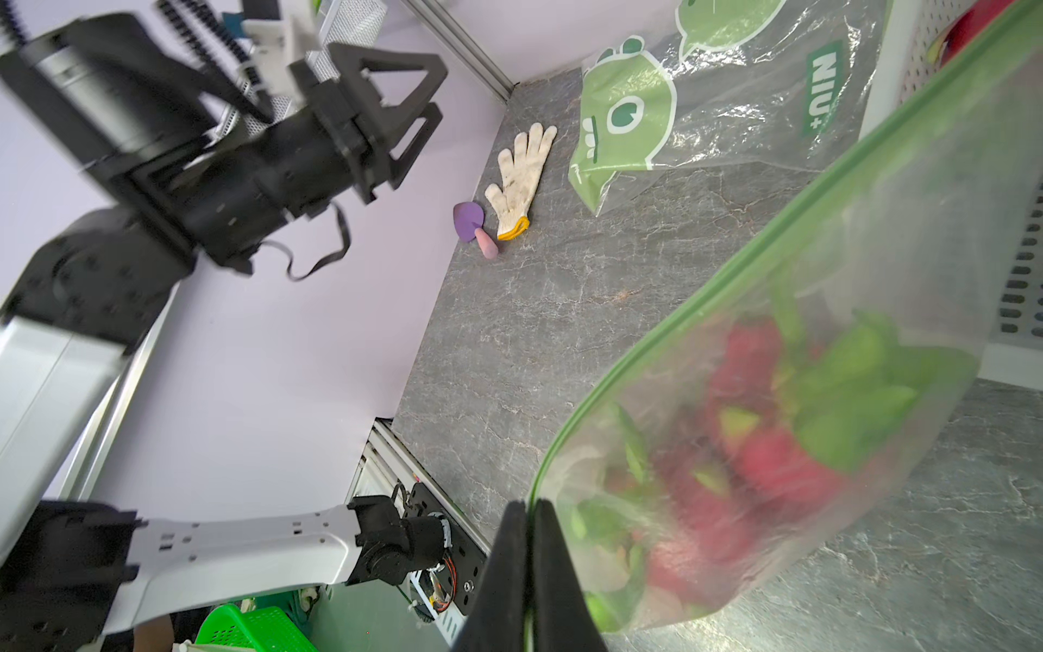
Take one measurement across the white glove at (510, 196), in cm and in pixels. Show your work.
Real size ≈ 20.9 cm
Endpoints: (498, 238), (531, 126)
Size in the image = √((531 - 498)² + (238 - 126)²) = 117 px
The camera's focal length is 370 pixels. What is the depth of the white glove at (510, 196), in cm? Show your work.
Distance from the camera = focal length · real size / size in the image = 370 · 20.9 / 117 = 66.1 cm
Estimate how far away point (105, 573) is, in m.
0.276
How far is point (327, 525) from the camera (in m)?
0.408
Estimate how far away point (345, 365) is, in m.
0.699
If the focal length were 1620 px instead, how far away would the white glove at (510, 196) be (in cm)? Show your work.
Distance from the camera = focal length · real size / size in the image = 1620 · 20.9 / 117 = 289.4 cm
